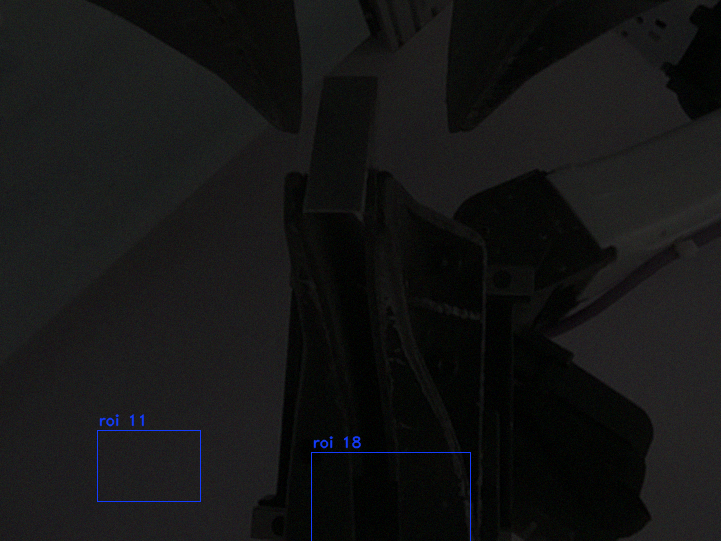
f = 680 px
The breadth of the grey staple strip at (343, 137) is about 14 mm.
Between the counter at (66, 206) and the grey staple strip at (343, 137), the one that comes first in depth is the grey staple strip.
